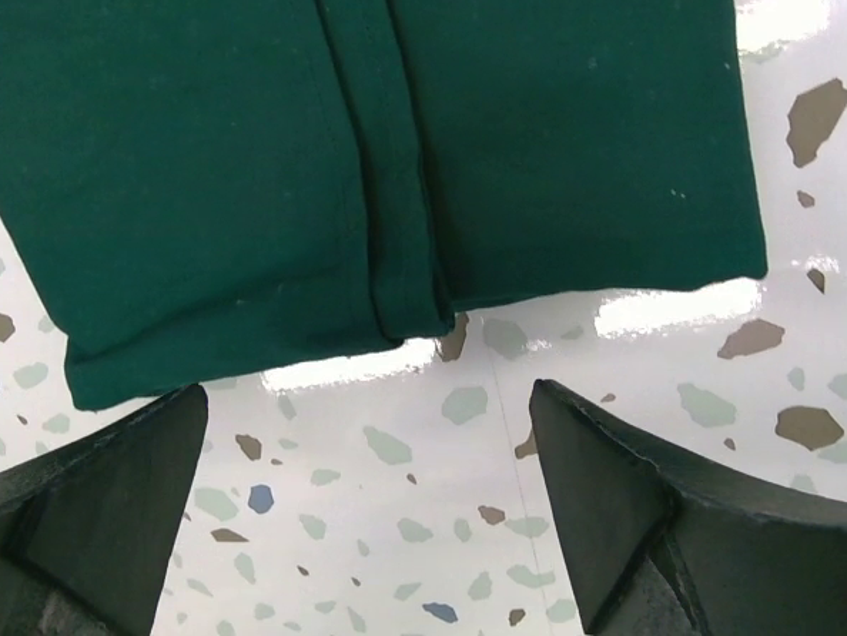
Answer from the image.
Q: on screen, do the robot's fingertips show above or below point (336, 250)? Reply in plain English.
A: In the 2D image, the robot's fingertips are below point (336, 250).
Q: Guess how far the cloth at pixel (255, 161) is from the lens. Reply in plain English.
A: The cloth appears at a camera distance of 178 millimetres.
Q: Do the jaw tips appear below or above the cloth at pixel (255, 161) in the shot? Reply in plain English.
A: In the shot, the jaw tips are below the cloth at pixel (255, 161).
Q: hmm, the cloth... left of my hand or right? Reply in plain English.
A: The lateral correction needed for the cloth is to the left.
